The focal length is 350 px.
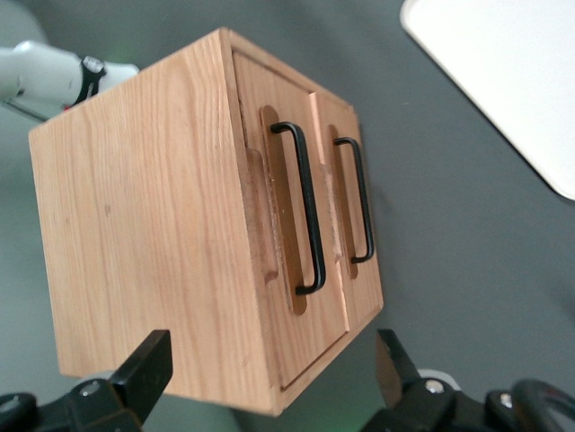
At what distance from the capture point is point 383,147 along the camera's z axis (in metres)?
0.562

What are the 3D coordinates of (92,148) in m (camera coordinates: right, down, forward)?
(-0.230, -0.079, 0.398)

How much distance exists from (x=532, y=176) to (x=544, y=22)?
19.8 centimetres

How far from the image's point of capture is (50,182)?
1.471ft

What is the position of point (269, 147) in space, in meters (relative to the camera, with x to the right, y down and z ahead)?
(-0.021, -0.067, 0.335)

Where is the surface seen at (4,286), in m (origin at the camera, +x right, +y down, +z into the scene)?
(-0.715, 0.175, 0.853)

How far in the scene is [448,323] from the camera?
528 mm

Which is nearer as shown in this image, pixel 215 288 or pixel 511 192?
pixel 215 288

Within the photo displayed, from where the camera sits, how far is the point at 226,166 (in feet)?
0.978

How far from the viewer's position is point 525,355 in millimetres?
480

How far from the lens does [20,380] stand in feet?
2.744

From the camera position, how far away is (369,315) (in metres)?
0.506

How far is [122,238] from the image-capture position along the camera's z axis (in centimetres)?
37.9

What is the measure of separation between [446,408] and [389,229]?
1.622 feet

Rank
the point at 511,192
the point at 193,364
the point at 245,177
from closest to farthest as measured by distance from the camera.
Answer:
the point at 245,177
the point at 193,364
the point at 511,192

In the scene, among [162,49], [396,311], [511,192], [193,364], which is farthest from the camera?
[162,49]

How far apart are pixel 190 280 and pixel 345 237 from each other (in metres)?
0.218

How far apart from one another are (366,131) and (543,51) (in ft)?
0.826

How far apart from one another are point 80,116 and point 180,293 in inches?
9.83

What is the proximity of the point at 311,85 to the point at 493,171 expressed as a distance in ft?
0.929

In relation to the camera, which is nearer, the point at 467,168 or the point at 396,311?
the point at 467,168

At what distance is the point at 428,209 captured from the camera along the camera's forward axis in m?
0.533

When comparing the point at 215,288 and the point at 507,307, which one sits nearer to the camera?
the point at 215,288
